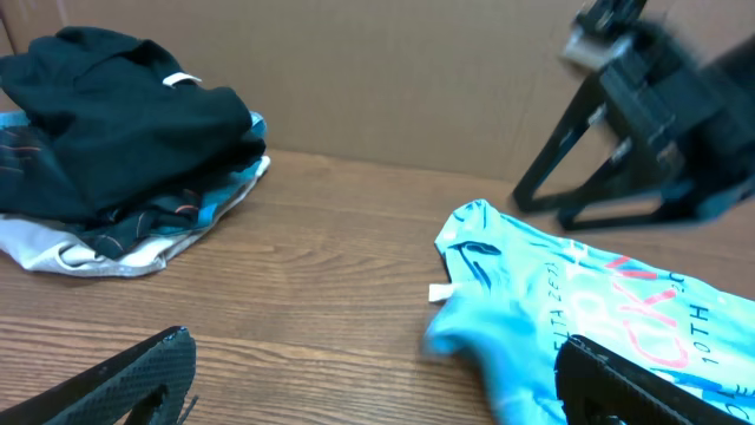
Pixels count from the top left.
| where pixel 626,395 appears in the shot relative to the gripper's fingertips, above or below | below |
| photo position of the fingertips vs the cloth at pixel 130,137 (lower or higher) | lower |
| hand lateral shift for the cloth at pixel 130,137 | left: 200 mm |
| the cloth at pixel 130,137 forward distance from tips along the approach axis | 231 mm |
